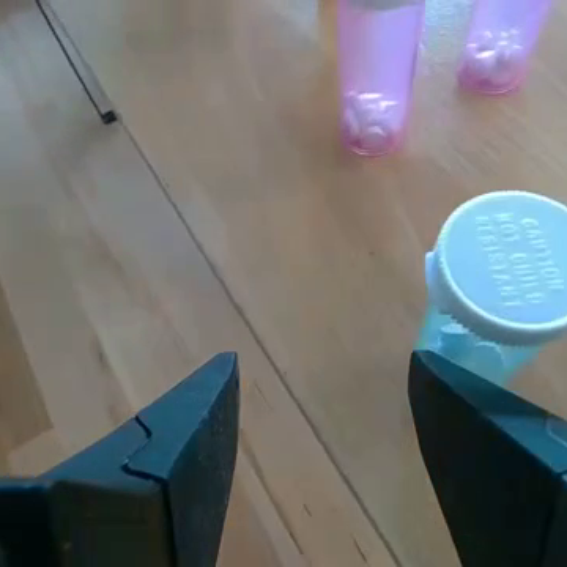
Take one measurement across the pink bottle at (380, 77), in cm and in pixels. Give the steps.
Real size ≈ 2.2 cm
Edges: (339, 77), (413, 77)
Size in the image = 413 − 339 = 74 px
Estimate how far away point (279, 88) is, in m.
0.193
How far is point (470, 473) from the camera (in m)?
0.081
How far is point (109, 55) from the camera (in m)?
0.211
